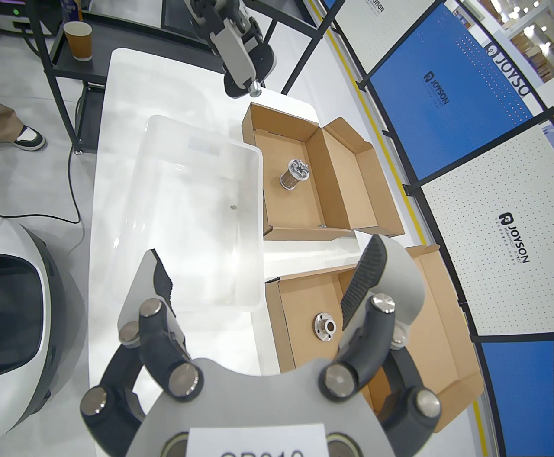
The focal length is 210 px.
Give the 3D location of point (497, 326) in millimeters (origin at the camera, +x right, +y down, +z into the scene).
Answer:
(1852, 825, 1559)

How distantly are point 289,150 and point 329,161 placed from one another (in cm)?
11.2

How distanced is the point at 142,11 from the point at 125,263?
2127 millimetres

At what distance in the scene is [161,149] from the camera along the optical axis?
394 millimetres

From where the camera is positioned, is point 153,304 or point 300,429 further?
point 153,304

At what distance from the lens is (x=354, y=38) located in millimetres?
2496

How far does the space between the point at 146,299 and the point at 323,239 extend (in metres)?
0.462

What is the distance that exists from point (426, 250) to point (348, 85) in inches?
96.27

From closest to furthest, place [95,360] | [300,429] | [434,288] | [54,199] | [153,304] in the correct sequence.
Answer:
[300,429] → [153,304] → [95,360] → [434,288] → [54,199]

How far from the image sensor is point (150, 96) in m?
0.431

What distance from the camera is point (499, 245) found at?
1596mm

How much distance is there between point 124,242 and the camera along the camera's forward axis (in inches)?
12.77

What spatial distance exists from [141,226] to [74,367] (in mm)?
890

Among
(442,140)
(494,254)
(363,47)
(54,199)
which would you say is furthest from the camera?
(363,47)

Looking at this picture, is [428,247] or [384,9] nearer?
[428,247]

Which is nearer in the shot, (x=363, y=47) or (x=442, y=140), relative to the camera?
(x=442, y=140)

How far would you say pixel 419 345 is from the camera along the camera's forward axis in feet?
1.381

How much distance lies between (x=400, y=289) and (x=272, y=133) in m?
0.561

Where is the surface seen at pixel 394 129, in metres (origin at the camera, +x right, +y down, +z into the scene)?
(1.374, -1.079, 2.261)

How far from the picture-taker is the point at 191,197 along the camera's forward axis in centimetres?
39.8

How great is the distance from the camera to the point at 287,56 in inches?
76.83

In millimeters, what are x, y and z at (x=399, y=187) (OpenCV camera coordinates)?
(1339, -399, 2140)

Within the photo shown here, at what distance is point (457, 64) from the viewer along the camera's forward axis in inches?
69.57
